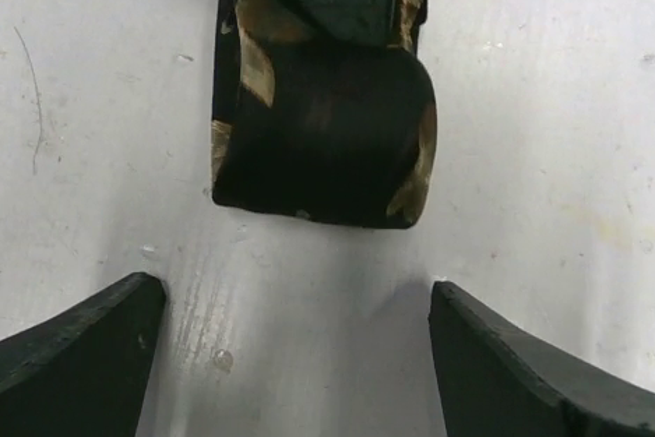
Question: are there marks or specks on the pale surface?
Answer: yes, it has scuffs, specks and a few smudges on it.

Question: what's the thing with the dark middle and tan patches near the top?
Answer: a rolled-up strip with a camo-like pattern

Question: How far must I push the gripper forward so the fingertips line up with the small roll @ [324, 138]? I need it in meters.
Answer: The small roll @ [324, 138] is 0.018 meters ahead.

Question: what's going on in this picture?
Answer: two dark gripper fingers are open over a scuffed whitish surface, with a dark, tan-patched object lying just ahead of them.

